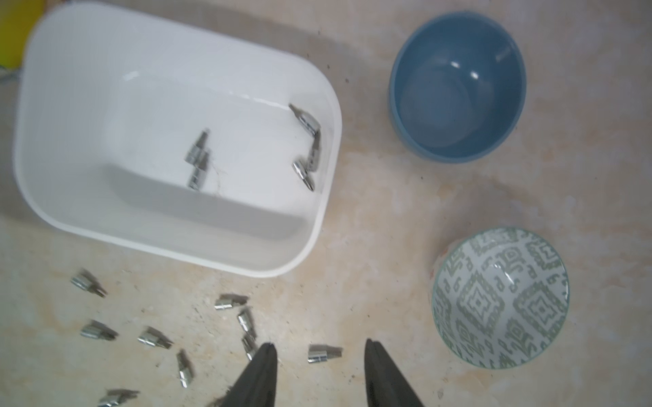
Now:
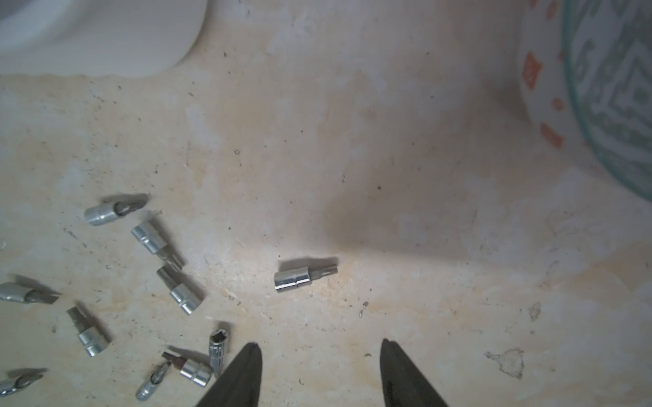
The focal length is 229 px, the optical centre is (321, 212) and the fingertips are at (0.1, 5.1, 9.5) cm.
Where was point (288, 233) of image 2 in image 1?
[319, 330]
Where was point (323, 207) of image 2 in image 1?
[339, 320]
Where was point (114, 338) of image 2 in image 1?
[196, 376]
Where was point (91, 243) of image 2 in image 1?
[205, 316]
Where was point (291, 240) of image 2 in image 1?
[319, 335]
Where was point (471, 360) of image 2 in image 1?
out of view
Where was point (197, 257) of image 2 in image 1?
[265, 335]
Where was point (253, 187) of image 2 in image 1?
[306, 304]
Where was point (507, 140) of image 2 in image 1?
[428, 306]
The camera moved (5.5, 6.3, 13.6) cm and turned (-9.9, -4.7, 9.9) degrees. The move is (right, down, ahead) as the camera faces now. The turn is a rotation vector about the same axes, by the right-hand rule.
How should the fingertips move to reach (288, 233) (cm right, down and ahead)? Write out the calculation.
In image 1: (319, 330)
Lens distortion: small
Without the rotation = (319, 330) rotated by (9.9, 4.7, -9.9) degrees = (353, 281)
Disparity in x = 353 - 288 = 65 px
Pixels from centre = 353 - 321 = 32 px
Depth = (focal length * move right - pixels from centre * move ahead) / disparity = (229 * 5.5 - 32 * 13.6) / 65 = (1259.5 - 435.2) / 65 = 824.3 / 65 = 12.7 cm
Right of the camera ~ -1.8 cm
Down from the camera ~ 1.0 cm
From the fingertips = (right, down, depth) - fingertips = (-1.8, 1.0, 12.7) - (0.1, 5.1, 9.5) = (-1.9, -4.1, 3.2) cm
Is that point where the fingertips would close? no
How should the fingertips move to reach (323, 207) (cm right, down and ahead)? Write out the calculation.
In image 1: (339, 320)
Lens distortion: small, but non-square pixels can throw off triangulation
Depth ~ 13.1 cm
Right of the camera = (x - centre x) * depth / focal length = (323 - 321) * 13.1 / 229 = 0.1 cm
Down from the camera = (y - centre y) * depth / focal length = (207 - 212) * 13.1 / 229 = -0.3 cm
From the fingertips = (right, down, depth) - fingertips = (0.1, -0.3, 13.1) - (0.1, 5.1, 9.5) = (0.0, -5.4, 3.6) cm
Is that point where the fingertips would close? no
